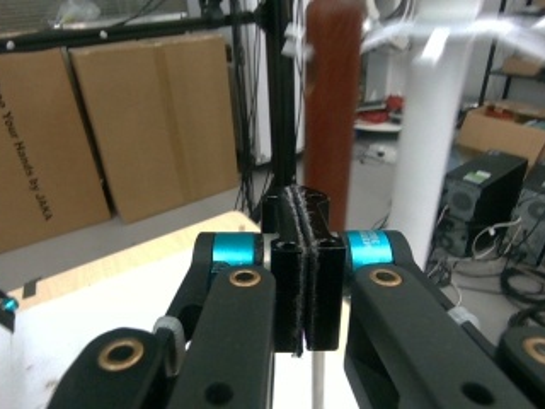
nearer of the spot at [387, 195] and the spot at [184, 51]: The spot at [184, 51]
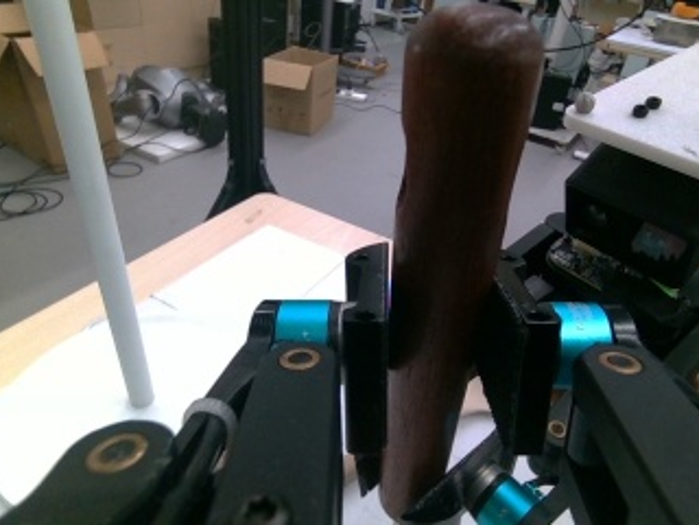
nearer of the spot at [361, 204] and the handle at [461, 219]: The handle at [461, 219]
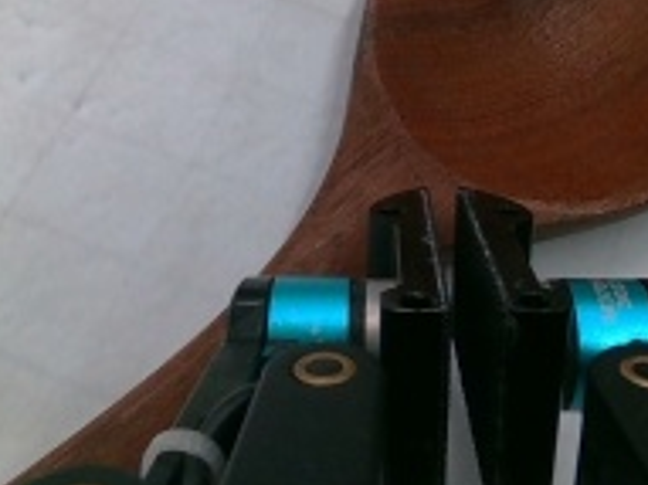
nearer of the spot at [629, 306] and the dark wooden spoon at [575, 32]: The spot at [629, 306]
